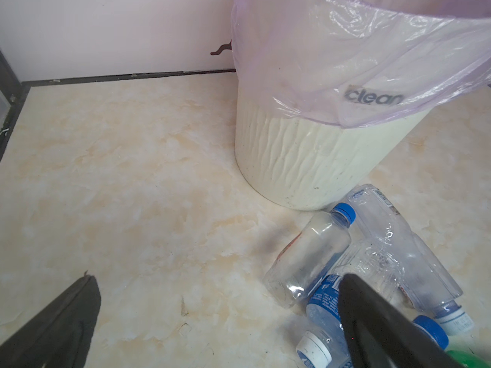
Is the left half of the image free of the part of the bag at (379, 21)?
yes
If the frame stays fixed, which way must the picture move to put the bag at (379, 21) in the centre, right or left?
left
